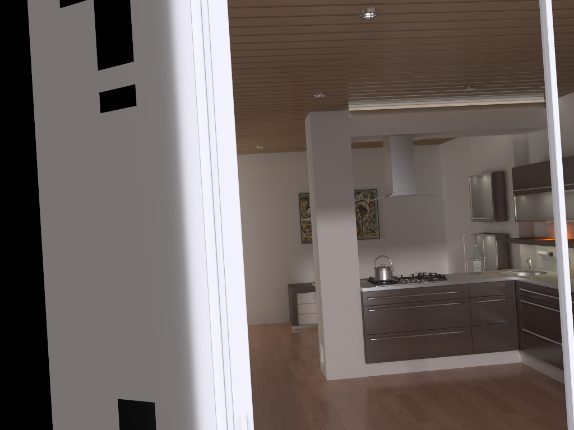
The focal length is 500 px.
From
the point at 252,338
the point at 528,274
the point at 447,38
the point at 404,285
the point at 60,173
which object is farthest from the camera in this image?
the point at 252,338

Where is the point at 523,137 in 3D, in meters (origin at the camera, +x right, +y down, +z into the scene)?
(2.71, -0.89, 5.71)

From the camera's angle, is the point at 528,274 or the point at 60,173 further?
the point at 528,274

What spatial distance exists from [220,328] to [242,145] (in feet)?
18.4

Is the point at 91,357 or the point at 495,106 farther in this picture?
the point at 495,106

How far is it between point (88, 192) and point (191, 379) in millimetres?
626

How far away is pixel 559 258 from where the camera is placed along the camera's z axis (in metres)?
1.62

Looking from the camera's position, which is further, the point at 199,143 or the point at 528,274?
the point at 528,274

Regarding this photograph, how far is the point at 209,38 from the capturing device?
4.96 ft

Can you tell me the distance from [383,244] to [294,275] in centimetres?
152

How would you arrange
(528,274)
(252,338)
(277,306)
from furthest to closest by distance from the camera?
(277,306)
(252,338)
(528,274)

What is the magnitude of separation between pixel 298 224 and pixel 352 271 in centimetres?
299

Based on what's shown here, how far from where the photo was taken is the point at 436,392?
14.7ft

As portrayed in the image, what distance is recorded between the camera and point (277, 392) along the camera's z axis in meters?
4.73

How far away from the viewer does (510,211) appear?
585cm

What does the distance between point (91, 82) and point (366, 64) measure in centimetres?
245

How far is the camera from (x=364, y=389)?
4.65m

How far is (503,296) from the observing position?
5066mm

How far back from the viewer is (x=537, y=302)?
4699 millimetres

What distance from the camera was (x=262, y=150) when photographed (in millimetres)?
7588

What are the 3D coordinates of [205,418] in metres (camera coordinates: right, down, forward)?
(-0.24, 0.60, 1.47)

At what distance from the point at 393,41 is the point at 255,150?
455 centimetres

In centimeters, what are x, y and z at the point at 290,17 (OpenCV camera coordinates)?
(2, -104, 262)
